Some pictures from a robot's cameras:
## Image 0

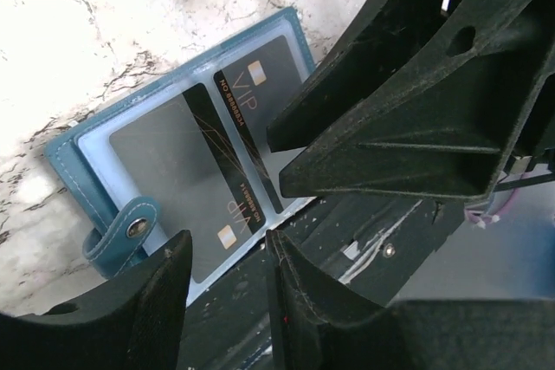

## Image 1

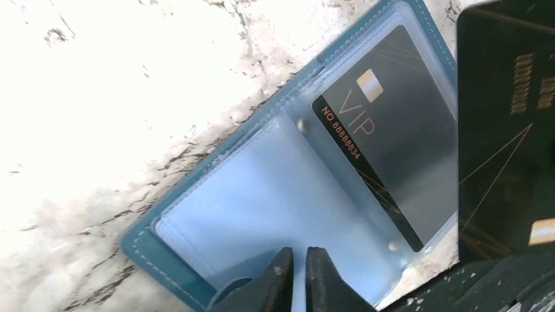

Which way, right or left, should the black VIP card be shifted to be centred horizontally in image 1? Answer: left
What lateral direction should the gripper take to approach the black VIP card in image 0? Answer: left
